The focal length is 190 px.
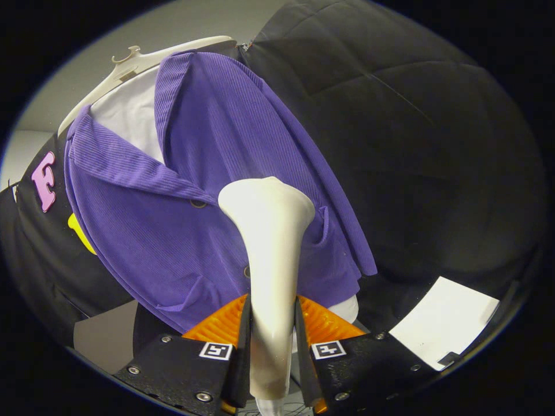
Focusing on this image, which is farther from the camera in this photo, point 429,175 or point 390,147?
point 390,147

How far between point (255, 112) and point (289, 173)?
0.297ft

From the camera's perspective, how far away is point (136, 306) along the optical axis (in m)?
0.274

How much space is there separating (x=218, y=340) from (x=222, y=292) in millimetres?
178

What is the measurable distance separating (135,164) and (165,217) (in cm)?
8.1

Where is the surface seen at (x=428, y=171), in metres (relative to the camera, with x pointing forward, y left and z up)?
(0.434, -0.465, 0.133)

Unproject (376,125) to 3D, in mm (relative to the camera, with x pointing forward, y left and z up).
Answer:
(510, -329, 316)

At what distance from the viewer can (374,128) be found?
1.718 feet

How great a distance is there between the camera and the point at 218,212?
0.674 ft

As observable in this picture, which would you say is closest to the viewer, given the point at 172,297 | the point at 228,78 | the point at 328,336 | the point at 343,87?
the point at 328,336

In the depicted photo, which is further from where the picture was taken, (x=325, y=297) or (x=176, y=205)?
(x=325, y=297)

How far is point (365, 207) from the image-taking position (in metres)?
0.745

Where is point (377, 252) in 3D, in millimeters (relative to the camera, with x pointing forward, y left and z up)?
(792, -481, -239)

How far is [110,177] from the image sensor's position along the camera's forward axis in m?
0.148

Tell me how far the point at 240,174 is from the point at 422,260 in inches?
31.04

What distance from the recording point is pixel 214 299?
0.765ft

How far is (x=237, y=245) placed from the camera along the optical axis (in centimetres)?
21.7

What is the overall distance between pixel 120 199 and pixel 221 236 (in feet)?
0.468

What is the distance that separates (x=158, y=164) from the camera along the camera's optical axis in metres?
0.174

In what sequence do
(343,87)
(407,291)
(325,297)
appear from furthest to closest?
1. (407,291)
2. (343,87)
3. (325,297)

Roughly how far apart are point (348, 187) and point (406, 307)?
0.833 meters

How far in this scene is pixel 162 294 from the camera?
0.689ft
